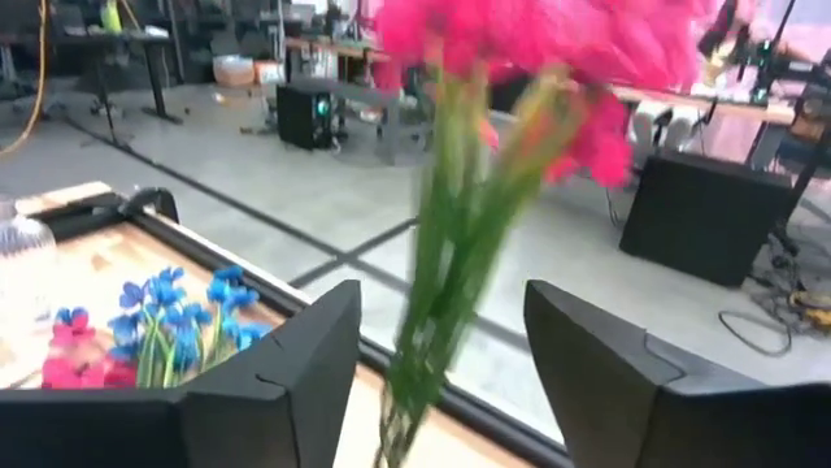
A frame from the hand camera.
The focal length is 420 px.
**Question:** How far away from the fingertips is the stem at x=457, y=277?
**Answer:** 17 millimetres

